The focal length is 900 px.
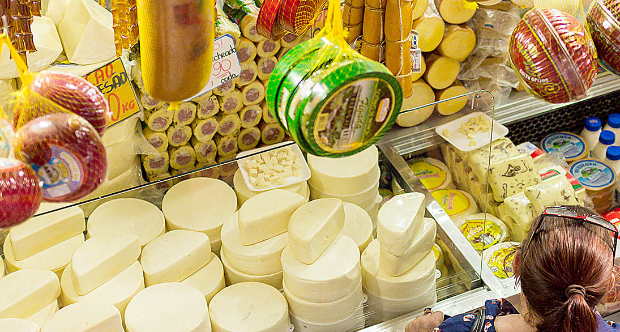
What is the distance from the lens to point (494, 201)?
2.62 m

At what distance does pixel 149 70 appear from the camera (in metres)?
1.22

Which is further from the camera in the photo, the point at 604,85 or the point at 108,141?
the point at 604,85

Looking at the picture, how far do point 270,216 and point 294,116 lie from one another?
3.16 feet

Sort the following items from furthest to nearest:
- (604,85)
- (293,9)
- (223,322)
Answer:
(604,85)
(223,322)
(293,9)

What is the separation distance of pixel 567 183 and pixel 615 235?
84 cm

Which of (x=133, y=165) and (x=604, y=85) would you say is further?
(x=604, y=85)

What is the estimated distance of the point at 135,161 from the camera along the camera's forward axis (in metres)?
2.48

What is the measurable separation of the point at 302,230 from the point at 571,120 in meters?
1.27

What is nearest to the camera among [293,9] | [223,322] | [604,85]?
[293,9]

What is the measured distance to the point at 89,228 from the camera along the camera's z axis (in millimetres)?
2332

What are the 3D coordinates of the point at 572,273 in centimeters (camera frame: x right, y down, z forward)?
(50, 20, 166)

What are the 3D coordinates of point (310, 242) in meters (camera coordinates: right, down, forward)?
(0.00, 0.19, 2.24)

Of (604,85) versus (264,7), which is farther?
(604,85)

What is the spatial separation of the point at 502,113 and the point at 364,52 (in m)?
0.94

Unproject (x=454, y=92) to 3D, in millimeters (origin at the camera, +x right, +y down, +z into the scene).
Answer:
(434, -222, 2654)

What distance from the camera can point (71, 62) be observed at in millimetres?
2300

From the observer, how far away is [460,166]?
265 centimetres

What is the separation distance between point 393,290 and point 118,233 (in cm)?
71

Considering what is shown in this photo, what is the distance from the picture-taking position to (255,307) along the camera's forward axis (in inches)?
88.3

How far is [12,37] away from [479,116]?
1.42 m

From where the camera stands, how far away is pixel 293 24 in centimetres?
159

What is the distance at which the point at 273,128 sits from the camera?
2.62m
